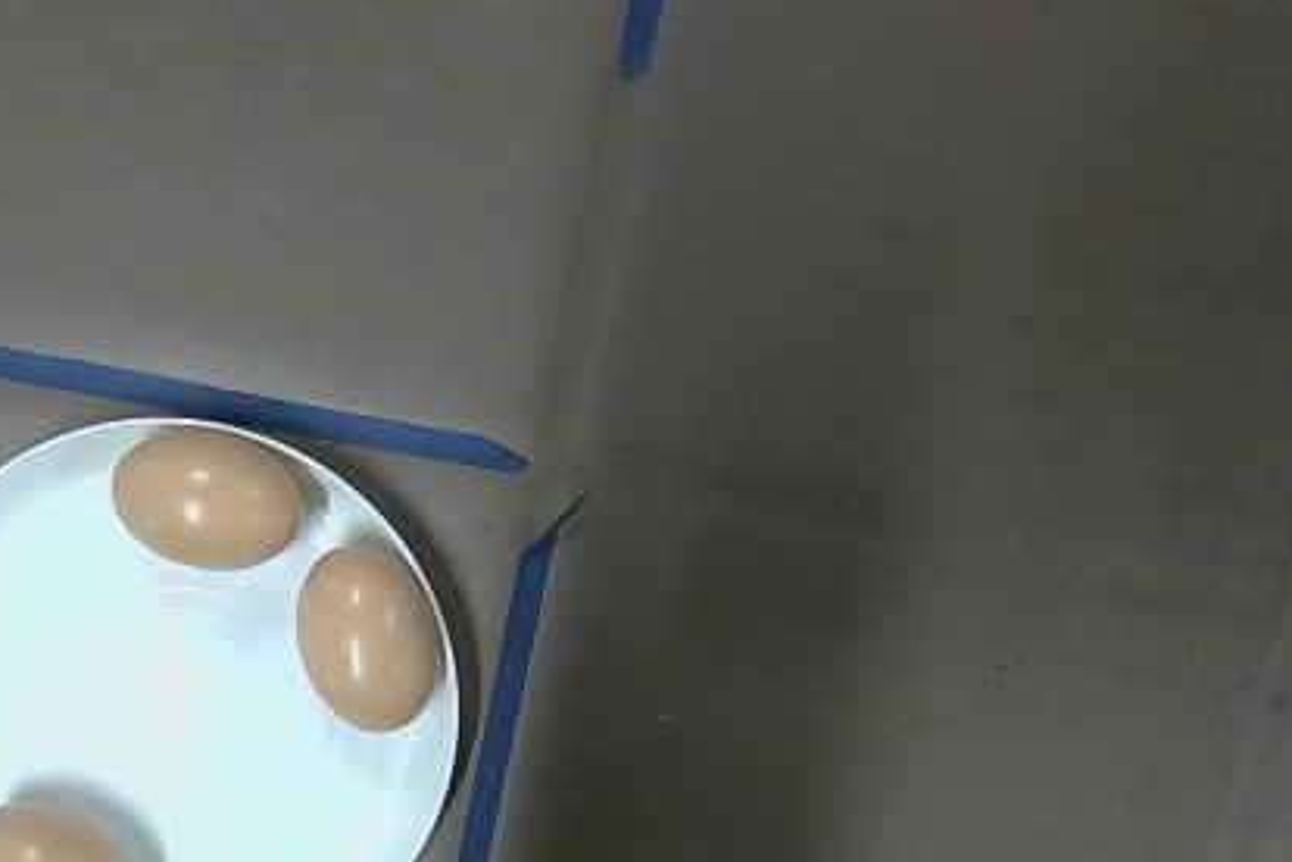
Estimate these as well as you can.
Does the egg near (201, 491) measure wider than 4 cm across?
yes
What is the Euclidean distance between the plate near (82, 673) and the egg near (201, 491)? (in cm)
8.3 cm
